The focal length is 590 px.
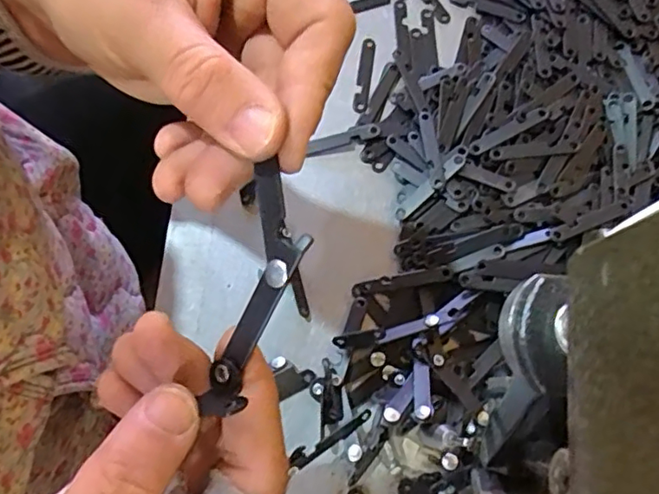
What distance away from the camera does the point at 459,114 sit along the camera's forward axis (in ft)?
1.161

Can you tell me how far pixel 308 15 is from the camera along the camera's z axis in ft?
0.545

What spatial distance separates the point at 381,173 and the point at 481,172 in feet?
0.191

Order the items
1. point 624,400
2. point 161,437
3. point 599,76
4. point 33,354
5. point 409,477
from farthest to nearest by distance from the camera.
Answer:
1. point 599,76
2. point 409,477
3. point 33,354
4. point 161,437
5. point 624,400

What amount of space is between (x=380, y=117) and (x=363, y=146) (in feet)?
0.079

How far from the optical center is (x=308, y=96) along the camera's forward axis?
0.169 metres

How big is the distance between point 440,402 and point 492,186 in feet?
0.411

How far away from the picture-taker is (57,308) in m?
0.294

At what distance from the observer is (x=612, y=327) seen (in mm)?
85

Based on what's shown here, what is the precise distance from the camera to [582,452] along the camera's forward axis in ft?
0.291

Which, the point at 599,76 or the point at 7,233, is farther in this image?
the point at 599,76

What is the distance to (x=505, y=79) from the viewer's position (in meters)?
0.361

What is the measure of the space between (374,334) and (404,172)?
10.0 centimetres

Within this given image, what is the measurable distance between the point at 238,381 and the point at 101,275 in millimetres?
274

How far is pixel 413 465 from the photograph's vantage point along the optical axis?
1.001 feet

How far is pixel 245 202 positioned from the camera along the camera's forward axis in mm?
342

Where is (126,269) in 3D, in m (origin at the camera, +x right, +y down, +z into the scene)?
(-0.153, 0.017, 0.444)

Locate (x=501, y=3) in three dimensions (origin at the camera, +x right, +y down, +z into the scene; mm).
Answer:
(114, -161, 390)

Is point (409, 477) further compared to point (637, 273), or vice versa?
point (409, 477)

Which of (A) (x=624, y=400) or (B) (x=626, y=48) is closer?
(A) (x=624, y=400)

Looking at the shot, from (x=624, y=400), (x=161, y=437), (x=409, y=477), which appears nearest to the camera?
(x=624, y=400)

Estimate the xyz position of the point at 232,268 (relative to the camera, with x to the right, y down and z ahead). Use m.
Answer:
(-0.055, 0.012, 0.334)

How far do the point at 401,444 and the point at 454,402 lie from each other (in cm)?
3.6
